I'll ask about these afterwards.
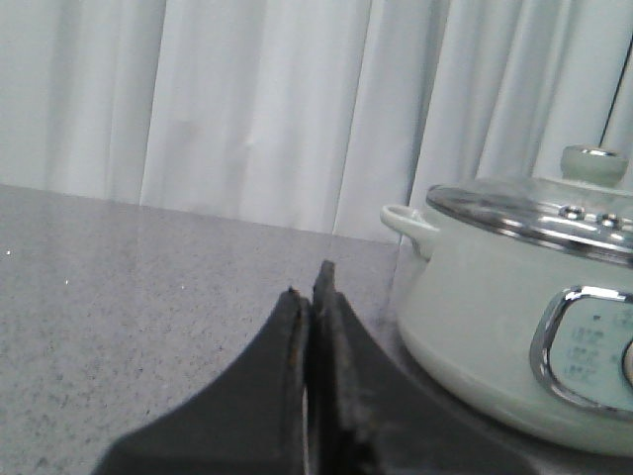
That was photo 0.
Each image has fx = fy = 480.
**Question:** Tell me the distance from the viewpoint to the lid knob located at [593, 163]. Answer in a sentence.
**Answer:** In this image, the depth of the lid knob located at [593, 163] is roughly 366 mm.

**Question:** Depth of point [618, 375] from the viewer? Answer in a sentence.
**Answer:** Along the camera's viewing axis, point [618, 375] is 281 mm out.

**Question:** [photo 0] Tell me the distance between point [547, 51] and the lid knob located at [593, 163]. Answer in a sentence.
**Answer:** The straight-line distance between point [547, 51] and the lid knob located at [593, 163] is 467 mm.

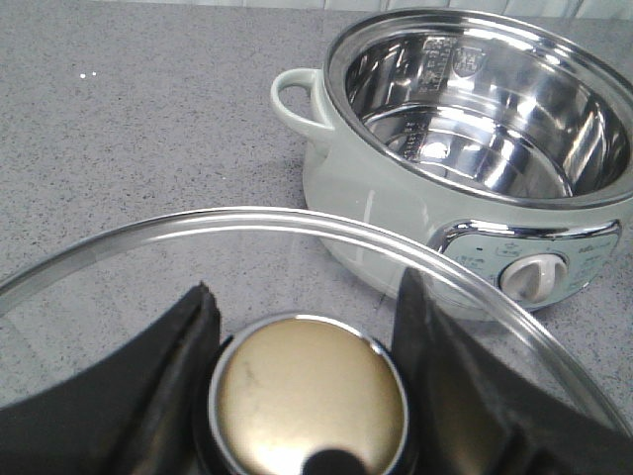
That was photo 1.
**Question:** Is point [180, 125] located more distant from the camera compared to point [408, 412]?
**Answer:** yep

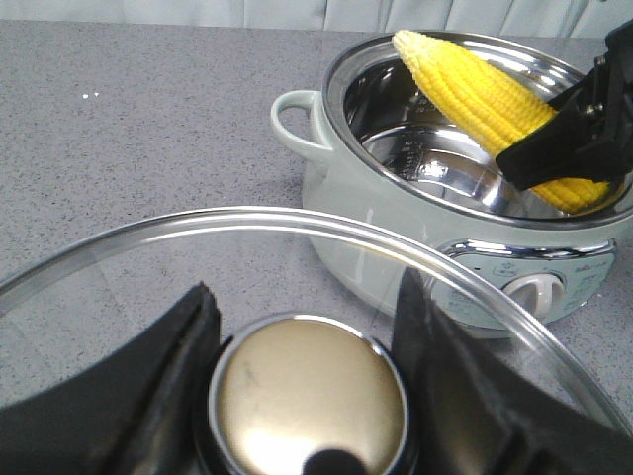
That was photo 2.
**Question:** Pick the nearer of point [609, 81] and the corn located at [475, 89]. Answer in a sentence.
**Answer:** Between point [609, 81] and the corn located at [475, 89], the one more in the foreground is point [609, 81].

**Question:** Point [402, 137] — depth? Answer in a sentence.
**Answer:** In camera coordinates, point [402, 137] has a depth of 461 mm.

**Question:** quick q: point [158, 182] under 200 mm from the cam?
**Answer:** nope

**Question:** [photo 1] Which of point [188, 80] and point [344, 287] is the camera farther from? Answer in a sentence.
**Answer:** Of point [188, 80] and point [344, 287], the one with the larger depth is point [188, 80].

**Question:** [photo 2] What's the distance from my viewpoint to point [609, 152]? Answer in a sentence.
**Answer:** Along the camera's viewing axis, point [609, 152] is 245 mm out.

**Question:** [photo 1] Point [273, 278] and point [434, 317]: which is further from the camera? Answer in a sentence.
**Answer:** As for point [273, 278] and point [434, 317], the farther away is point [273, 278].

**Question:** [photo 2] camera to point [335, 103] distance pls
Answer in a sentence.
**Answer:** The camera sees point [335, 103] at a depth of 339 mm.

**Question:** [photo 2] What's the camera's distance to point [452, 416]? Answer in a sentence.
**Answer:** Point [452, 416] sits 86 mm from the camera.

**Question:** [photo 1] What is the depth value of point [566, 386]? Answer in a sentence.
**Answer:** Relative to the camera, point [566, 386] sits at a depth of 159 mm.

